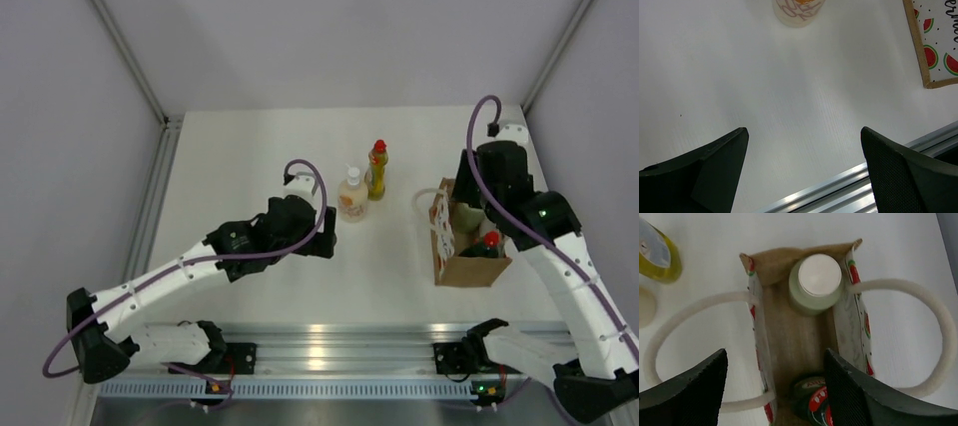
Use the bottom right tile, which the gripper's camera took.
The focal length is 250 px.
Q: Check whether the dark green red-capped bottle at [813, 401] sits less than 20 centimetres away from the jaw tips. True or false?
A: true
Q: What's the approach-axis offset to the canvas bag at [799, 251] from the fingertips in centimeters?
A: 15.4
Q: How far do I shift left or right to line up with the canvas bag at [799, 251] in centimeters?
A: right: 2.6
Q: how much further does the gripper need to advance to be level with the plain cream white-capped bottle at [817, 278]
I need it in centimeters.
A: 12.6
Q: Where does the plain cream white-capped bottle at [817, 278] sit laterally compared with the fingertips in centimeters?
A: right: 4.5
